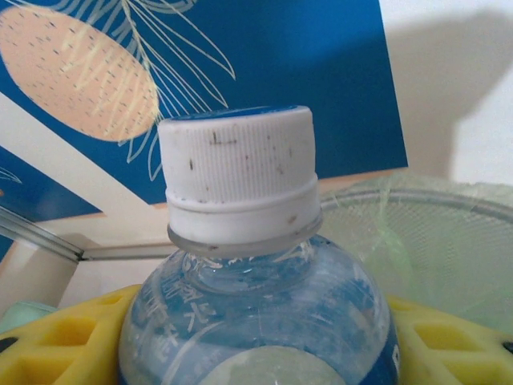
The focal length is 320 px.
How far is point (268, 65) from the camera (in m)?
0.28
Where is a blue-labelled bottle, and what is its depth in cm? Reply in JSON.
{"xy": [260, 302], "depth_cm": 6.5}
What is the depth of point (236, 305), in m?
0.07
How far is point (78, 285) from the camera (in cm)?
72.7
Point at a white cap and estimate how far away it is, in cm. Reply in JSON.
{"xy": [239, 166], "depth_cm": 6.2}
